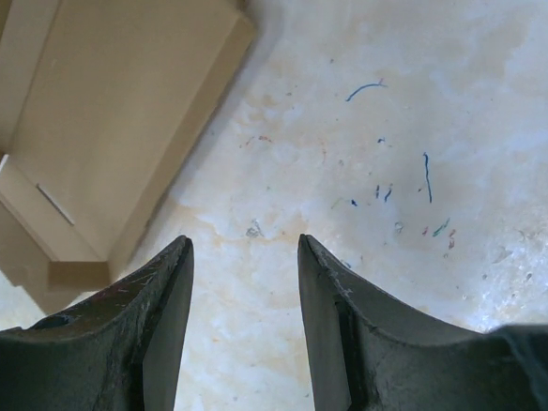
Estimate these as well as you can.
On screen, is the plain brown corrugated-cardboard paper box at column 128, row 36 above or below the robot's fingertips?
above

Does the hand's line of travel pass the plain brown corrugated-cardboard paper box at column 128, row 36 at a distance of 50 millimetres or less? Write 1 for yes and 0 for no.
0

